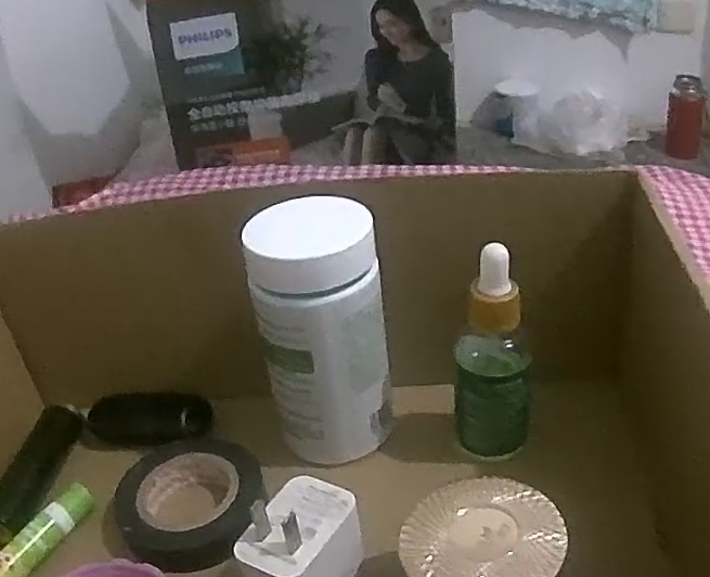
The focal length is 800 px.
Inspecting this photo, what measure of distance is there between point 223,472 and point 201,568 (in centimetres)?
4.5

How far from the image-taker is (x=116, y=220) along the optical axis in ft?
1.125

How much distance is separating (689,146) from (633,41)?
26.6cm

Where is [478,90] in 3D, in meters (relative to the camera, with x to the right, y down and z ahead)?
(0.269, -0.453, 1.788)

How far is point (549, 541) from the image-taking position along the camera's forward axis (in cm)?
24.7

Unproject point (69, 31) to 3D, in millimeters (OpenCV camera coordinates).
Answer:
(-567, -534, 1513)

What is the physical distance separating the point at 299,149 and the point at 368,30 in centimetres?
21.0

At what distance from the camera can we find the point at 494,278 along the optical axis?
30.0 cm

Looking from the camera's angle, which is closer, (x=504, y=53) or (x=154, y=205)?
(x=154, y=205)

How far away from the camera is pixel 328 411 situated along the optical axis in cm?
32.7

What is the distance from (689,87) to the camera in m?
1.569

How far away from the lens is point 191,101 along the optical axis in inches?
46.01

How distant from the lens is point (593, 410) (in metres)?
0.354

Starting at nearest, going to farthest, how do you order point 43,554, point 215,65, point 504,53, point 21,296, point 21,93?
1. point 43,554
2. point 21,296
3. point 215,65
4. point 21,93
5. point 504,53

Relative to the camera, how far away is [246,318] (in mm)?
364

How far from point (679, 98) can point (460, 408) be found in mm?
1466

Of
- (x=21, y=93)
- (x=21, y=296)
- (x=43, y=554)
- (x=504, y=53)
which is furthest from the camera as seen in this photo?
(x=504, y=53)

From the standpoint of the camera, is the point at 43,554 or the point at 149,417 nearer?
the point at 43,554

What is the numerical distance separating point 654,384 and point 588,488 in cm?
5.2

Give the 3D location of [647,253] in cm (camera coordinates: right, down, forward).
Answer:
(11.5, -1.7, 30.8)

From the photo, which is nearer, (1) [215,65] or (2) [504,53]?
(1) [215,65]

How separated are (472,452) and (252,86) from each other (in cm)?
92.3

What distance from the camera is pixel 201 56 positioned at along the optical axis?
3.702 ft
